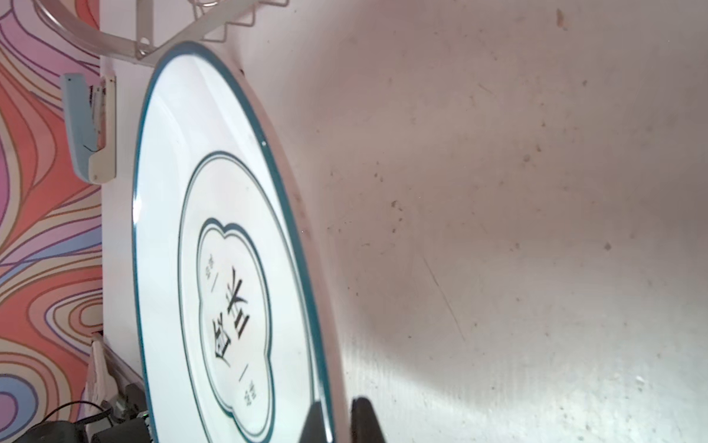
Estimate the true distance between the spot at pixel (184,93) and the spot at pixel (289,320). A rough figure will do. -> about 9 cm
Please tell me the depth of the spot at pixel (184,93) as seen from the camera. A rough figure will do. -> about 14 cm
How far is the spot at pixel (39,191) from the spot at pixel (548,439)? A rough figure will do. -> about 76 cm
